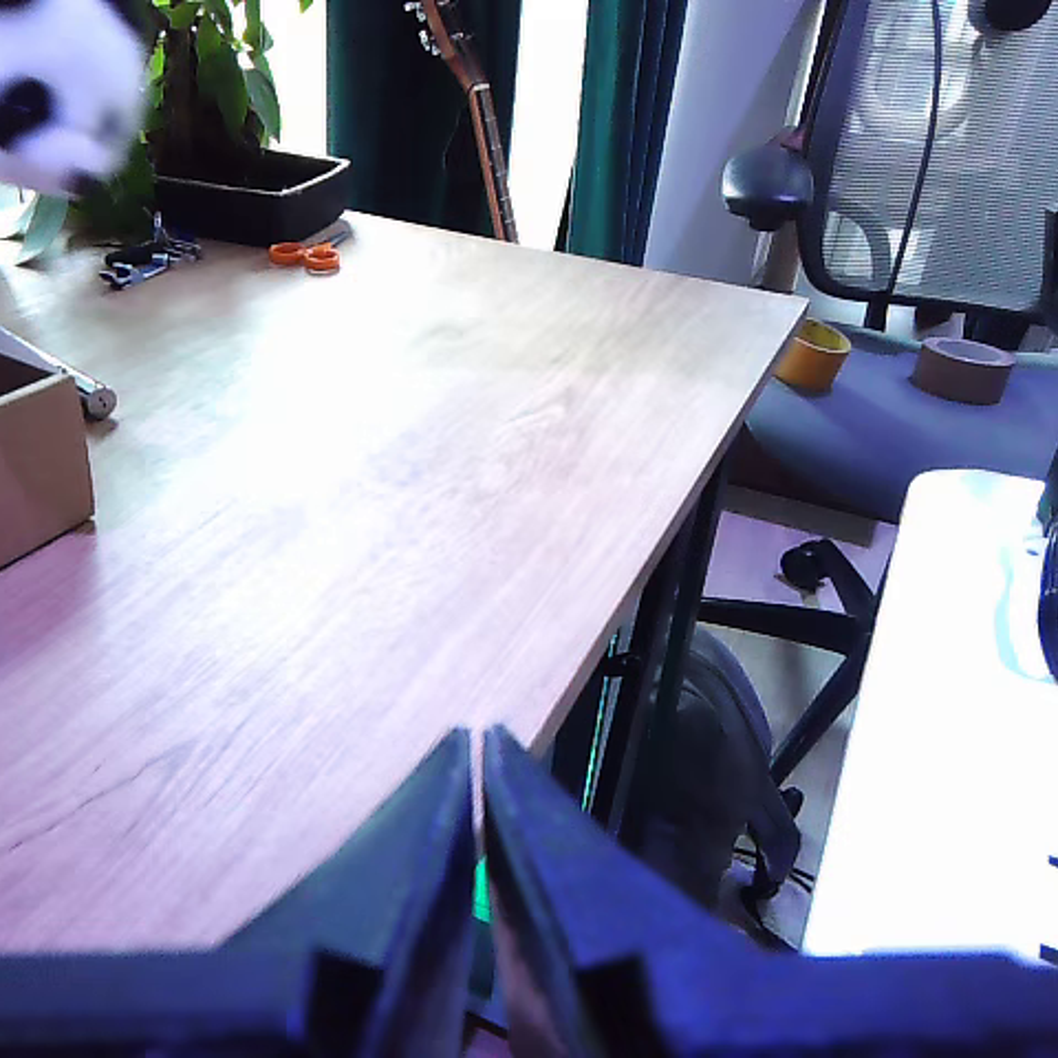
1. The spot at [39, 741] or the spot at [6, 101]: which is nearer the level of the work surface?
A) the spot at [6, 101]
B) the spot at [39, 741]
B
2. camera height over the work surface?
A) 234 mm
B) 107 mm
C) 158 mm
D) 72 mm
A
